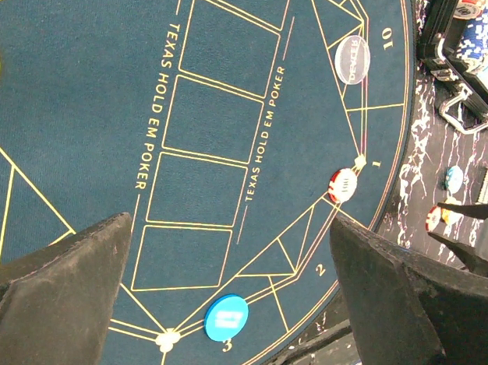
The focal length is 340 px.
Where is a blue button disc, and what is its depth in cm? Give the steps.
Position in the image: (224, 320)
Opposite edges: (208, 336), (244, 299)
Apparent size = √((244 − 208)² + (336 − 299)²) = 52 px
Real size ≈ 5.1 cm
Depth = focal length × real size ÷ apparent size = 340 × 5.1 ÷ 52 = 33.3 cm
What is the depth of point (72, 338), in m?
0.096
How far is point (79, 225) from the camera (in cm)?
25.3
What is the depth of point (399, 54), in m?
0.402
